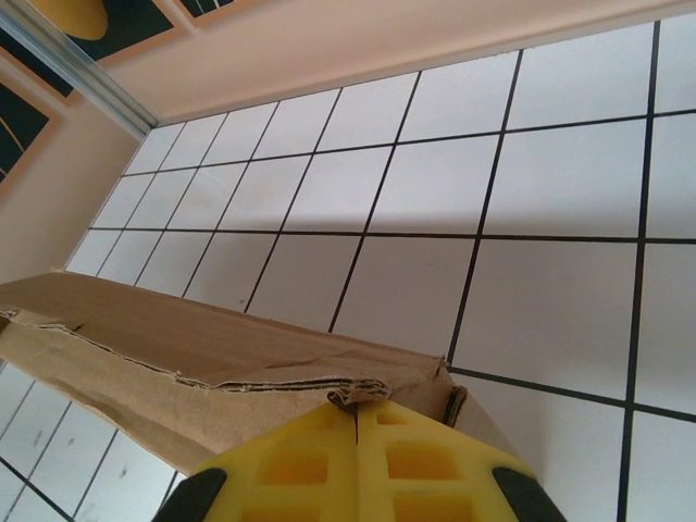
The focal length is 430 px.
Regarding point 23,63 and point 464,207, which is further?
point 23,63

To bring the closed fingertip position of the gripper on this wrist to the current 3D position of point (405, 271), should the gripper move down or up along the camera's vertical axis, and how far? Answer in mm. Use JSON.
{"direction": "up", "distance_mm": 30}

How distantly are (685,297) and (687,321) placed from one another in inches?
0.55

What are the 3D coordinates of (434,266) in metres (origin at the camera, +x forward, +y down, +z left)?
(0.320, 0.001, -0.064)

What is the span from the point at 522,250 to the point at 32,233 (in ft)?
2.261

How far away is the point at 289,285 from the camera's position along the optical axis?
0.385 meters

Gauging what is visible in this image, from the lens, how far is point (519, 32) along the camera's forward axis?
399 mm

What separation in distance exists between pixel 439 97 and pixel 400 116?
0.134 feet

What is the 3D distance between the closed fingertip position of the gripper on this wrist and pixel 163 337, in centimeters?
8.4

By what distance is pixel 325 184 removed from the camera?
0.428 m

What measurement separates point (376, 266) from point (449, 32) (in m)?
0.264

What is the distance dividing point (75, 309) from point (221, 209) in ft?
1.068

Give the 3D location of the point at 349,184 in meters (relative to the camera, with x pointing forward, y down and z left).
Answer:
(0.411, -0.078, -0.002)

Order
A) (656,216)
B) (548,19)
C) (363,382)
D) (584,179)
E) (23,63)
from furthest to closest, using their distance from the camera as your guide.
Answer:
(23,63)
(548,19)
(584,179)
(656,216)
(363,382)

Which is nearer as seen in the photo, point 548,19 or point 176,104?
point 548,19

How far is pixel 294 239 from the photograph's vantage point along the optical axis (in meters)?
0.411

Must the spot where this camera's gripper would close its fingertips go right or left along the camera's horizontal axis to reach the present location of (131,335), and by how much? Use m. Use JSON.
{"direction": "left", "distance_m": 0.079}

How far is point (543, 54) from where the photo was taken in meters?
0.368

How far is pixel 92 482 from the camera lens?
38.5cm

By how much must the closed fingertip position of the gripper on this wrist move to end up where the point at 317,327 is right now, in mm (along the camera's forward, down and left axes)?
(254, 16, 27)

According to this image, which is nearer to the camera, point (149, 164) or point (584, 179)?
point (584, 179)

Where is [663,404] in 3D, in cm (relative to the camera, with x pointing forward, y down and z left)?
(21.5, 7.0, -16.0)

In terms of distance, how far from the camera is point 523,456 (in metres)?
0.233

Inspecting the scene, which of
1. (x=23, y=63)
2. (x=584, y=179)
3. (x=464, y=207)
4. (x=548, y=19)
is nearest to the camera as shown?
(x=584, y=179)

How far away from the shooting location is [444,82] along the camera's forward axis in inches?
16.31

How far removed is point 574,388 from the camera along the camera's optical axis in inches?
9.34

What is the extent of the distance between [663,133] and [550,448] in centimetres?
21.9
